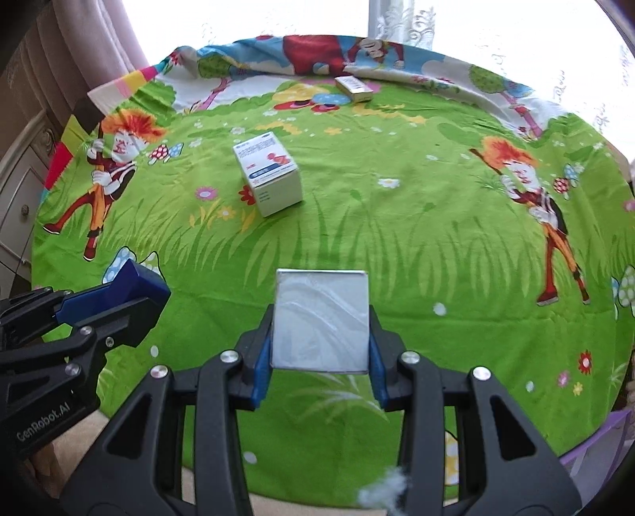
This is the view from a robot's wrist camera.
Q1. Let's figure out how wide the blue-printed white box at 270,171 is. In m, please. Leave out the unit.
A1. 0.041

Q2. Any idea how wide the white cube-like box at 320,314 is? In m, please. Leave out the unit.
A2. 0.039

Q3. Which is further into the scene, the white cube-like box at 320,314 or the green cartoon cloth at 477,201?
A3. green cartoon cloth

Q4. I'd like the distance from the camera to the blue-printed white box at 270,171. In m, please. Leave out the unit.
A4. 0.185

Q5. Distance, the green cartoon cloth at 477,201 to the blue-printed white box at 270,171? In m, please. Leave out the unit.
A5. 0.205

